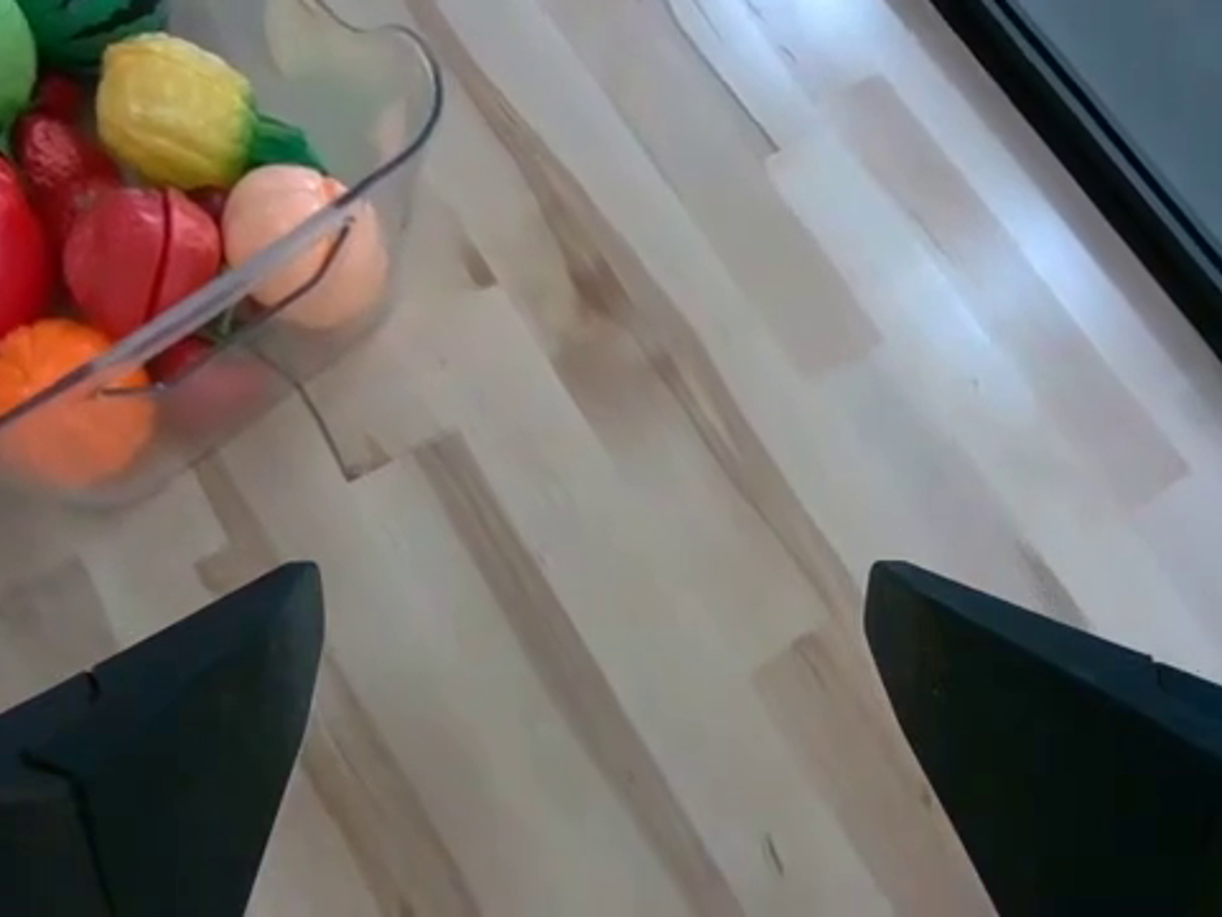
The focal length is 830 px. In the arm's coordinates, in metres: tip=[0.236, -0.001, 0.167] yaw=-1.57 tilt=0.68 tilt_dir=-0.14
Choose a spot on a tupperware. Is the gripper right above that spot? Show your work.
Tupperware: pixel (344, 77)
Going straight down, the gripper lands at: (513, 676)
Gap right in the picture ≈ -0.074 m
Gap up in the picture ≈ 0.239 m
Picture right, in the arm's axes = (cos(yaw), sin(yaw)) = (cos(-1.57), sin(-1.57)) = (0.001, -1.000)
Picture up, in the arm's axes = (-sin(yaw), cos(yaw)) = (1.000, 0.001)
Move = gap right × picture right + gap up × picture up = -0.074 × (0.001, -1.000) + 0.239 × (1.000, 0.001) = (0.239, 0.074) m
Target = tip + move = (0.236, -0.001) + (0.239, 0.074) = (0.475, 0.073) m
Length of the move = √(0.239² + 0.074²) = 0.250 m
Lined up (within 0.02 m)? 0.250 ≥ 0.02, so no
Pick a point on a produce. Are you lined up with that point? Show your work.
Produce: pixel (184, 131)
Going straight down, the gripper lands at: (513, 676)
Gap right in the picture ≈ -0.111 m
Gap up in the picture ≈ 0.161 m
Picture right, in the arm's axes = (cos(yaw), sin(yaw)) = (cos(-1.57), sin(-1.57)) = (0.001, -1.000)
Picture up, in the arm's axes = (-sin(yaw), cos(yaw)) = (1.000, 0.001)
Move = gap right × picture right + gap up × picture up = -0.111 × (0.001, -1.000) + 0.161 × (1.000, 0.001) = (0.161, 0.111) m
Target = tip + move = (0.236, -0.001) + (0.161, 0.111) = (0.397, 0.110) m
Length of the move = √(0.161² + 0.111²) = 0.196 m
Lined up (within 0.02 m)? 0.196 ≥ 0.02, so no
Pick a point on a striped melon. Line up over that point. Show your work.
Striped melon: pixel (72, 39)
Going straight down, the gripper lands at: (513, 676)
Gap right in the picture ≈ -0.155 m
Gap up in the picture ≈ 0.200 m
Picture right, in the arm's axes = (cos(yaw), sin(yaw)) = (cos(-1.57), sin(-1.57)) = (0.001, -1.000)
Picture up, in the arm's axes = (-sin(yaw), cos(yaw)) = (1.000, 0.001)
Move = gap right × picture right + gap up × picture up = -0.155 × (0.001, -1.000) + 0.200 × (1.000, 0.001) = (0.200, 0.155) m
Target = tip + move = (0.236, -0.001) + (0.200, 0.155) = (0.436, 0.154) m
Length of the move = √(0.200² + 0.155²) = 0.253 m
Lined up before the move (within 0.02 m)? 0.253 ≥ 0.02, so no
